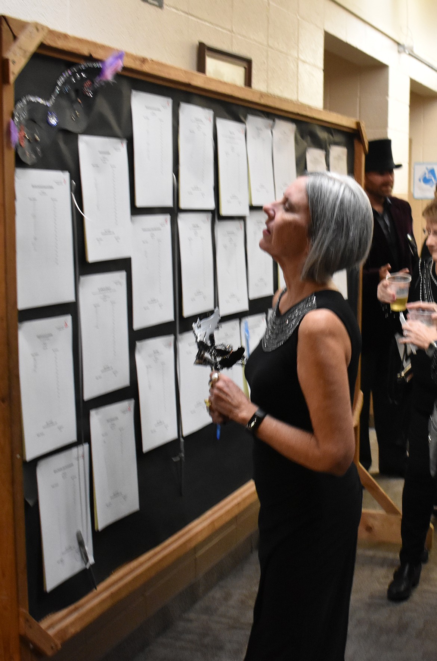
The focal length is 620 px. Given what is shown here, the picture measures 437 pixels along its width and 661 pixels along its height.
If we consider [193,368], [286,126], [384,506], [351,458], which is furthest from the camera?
[384,506]

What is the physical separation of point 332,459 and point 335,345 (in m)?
0.23

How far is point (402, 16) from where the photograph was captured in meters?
4.76

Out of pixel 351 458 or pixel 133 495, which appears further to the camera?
pixel 133 495

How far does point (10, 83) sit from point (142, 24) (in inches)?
45.1

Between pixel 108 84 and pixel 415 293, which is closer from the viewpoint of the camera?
pixel 108 84

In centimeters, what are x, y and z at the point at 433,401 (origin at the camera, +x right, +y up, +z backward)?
(80, -26, -228)

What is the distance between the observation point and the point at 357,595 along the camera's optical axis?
8.10 feet

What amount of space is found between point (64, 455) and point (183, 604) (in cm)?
116

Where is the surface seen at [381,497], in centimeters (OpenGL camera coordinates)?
(73, -75, -276)

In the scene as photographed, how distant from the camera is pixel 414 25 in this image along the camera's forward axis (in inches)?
197

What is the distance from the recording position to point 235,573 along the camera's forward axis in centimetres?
262

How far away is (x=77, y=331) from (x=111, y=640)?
1.13 meters

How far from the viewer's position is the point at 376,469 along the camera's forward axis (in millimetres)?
3785

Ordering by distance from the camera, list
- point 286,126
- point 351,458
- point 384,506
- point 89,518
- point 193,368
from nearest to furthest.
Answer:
1. point 351,458
2. point 89,518
3. point 193,368
4. point 286,126
5. point 384,506

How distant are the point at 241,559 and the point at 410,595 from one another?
71 cm

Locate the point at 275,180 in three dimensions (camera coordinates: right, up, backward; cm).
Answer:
(20, 53, -220)

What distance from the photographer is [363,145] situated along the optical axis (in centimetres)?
264

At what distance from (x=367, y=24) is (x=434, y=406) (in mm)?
3090

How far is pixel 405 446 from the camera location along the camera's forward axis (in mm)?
3570

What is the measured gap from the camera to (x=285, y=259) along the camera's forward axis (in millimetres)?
1417

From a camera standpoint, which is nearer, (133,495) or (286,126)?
(133,495)

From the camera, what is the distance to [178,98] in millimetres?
1716
